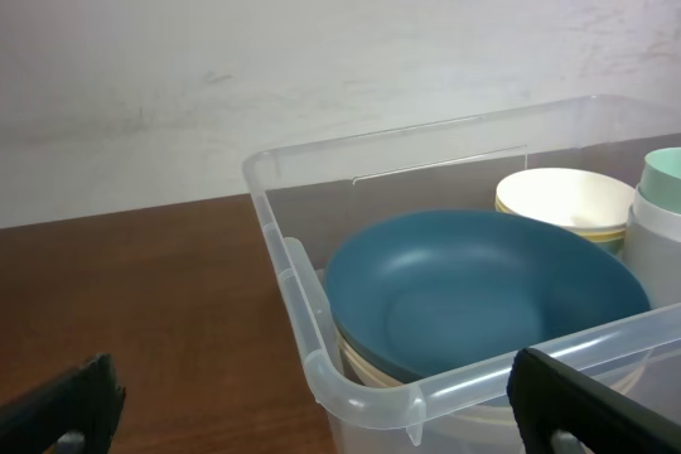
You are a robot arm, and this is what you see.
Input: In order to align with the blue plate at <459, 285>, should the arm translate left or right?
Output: Pretty sure it's right.
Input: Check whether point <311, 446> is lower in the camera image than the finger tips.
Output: Yep.
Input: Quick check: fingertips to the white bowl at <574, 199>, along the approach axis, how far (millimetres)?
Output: That'd be 307 mm.
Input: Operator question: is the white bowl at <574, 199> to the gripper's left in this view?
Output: Nope
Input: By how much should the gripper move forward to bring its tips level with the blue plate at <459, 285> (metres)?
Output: Approx. 0.215 m.
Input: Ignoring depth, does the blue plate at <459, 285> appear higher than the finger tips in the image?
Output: Yep.
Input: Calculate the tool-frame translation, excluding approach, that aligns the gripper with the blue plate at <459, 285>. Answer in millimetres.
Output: It's 117 mm right and 121 mm down.
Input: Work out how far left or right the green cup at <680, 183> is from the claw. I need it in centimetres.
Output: I'd say 22.8 cm right.
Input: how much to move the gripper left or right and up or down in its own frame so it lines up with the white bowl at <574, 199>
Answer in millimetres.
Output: It's 254 mm right and 81 mm down.
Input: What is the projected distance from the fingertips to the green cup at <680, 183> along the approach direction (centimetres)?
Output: Close to 17.2 cm.
